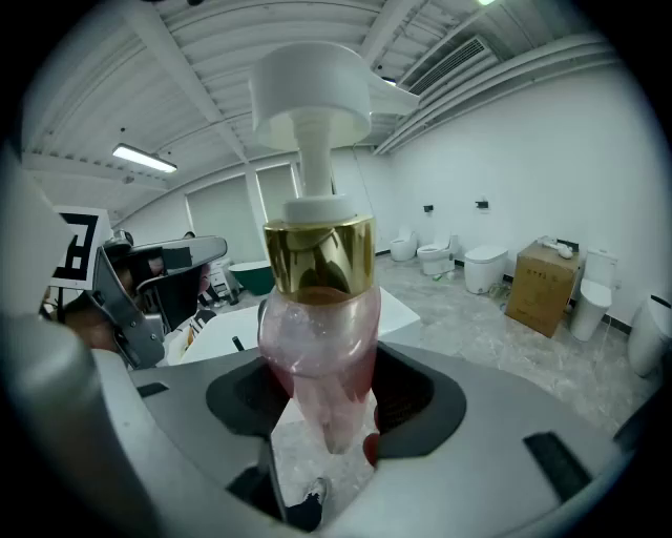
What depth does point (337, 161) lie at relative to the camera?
127.37 inches

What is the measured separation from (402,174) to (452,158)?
1355 millimetres

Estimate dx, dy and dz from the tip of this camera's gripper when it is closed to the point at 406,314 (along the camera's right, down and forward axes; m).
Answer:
(0.397, 0.214, 0.697)

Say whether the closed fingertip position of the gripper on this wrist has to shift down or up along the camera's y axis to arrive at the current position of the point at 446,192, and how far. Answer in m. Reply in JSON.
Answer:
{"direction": "up", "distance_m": 1.316}

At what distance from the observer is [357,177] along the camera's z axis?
339.1 centimetres

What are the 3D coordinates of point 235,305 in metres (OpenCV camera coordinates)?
(-1.912, 0.755, 2.694)

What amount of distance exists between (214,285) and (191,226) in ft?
5.149

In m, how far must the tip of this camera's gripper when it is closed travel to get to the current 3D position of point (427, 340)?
1.502

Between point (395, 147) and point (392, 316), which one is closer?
point (392, 316)

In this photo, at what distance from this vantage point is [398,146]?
114.34 inches

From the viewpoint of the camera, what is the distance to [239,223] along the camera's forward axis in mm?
3111

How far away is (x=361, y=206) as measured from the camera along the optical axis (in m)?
3.562

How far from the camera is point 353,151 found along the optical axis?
10.640 ft

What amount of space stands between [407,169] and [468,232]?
188.9 centimetres

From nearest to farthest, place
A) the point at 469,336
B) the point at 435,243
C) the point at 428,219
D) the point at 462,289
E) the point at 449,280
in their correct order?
1. the point at 469,336
2. the point at 462,289
3. the point at 449,280
4. the point at 435,243
5. the point at 428,219

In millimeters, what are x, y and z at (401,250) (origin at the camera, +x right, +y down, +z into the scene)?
(1366, -316, 3125)

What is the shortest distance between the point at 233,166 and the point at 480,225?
4.735 m

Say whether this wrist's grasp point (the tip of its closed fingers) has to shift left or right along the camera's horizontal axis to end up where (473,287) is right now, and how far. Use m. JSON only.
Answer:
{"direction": "right", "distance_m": 1.679}

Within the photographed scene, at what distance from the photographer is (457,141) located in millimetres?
1683

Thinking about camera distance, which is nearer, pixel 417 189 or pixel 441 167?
pixel 441 167

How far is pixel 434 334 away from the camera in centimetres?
124.9

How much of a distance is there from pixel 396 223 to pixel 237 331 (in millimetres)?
3921

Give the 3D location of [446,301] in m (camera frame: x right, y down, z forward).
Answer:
(1.311, 0.415, 1.621)

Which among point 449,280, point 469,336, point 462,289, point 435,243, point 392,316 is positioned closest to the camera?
point 392,316

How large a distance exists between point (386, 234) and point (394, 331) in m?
3.443

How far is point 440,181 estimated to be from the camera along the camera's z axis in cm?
230.1

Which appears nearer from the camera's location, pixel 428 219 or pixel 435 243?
pixel 435 243
